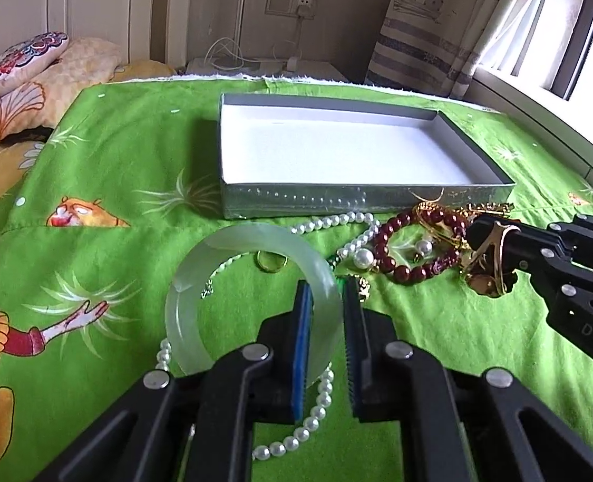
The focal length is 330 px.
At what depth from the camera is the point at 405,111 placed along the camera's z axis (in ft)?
1.254

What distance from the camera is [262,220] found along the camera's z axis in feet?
0.791

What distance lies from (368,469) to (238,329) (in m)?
0.104

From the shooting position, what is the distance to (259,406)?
0.224 ft

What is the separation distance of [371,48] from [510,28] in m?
0.611

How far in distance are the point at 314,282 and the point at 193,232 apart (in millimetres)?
130

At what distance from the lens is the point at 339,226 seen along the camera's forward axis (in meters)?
0.247

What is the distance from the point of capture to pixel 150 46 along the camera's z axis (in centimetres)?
85.3

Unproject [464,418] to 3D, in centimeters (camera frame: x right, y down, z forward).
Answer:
(3.9, 4.4, 6.2)

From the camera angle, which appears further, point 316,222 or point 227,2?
point 227,2

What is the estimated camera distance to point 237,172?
0.274 meters

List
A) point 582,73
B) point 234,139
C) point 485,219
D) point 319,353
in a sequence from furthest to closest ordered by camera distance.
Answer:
point 582,73
point 234,139
point 485,219
point 319,353

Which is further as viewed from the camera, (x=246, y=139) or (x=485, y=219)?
(x=246, y=139)

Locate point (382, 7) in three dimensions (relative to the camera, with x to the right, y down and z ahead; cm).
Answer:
(29.8, -84.6, 93.0)

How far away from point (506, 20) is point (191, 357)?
828 millimetres

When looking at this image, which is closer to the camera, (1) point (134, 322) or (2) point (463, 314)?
(1) point (134, 322)

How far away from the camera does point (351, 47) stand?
1.042 meters

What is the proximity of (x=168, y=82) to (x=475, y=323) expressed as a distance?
1.543 feet

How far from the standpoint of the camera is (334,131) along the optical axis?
352 mm

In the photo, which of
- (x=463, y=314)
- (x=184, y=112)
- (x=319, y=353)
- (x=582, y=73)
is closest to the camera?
(x=319, y=353)

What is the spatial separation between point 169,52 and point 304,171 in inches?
35.55

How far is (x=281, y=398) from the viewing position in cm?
6.9

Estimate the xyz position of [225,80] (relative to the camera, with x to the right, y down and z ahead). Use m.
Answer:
(-0.108, -0.230, 0.424)
